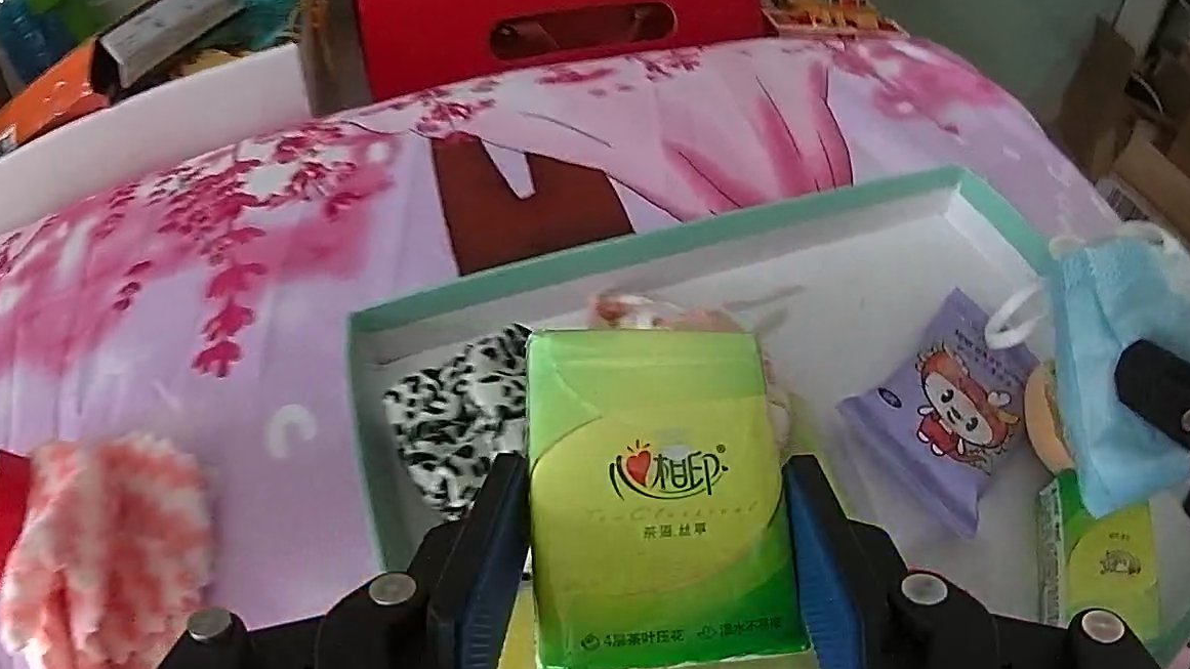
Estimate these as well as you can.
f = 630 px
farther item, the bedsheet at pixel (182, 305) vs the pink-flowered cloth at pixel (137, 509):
The bedsheet
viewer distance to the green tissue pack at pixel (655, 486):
4 inches
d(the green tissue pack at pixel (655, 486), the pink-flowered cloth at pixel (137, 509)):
7 inches
